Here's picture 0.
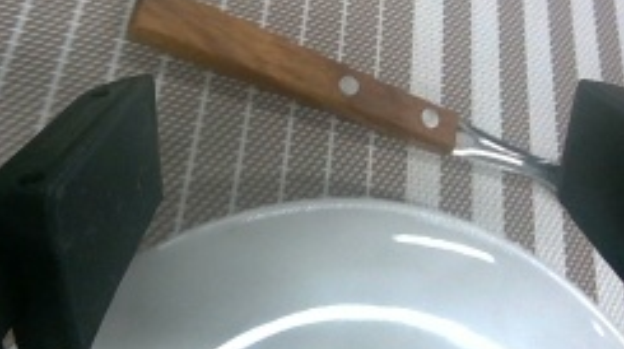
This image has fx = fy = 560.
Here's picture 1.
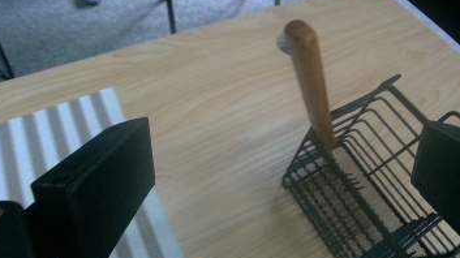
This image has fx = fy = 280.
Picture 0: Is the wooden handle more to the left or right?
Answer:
left
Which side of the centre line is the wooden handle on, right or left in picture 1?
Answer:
right
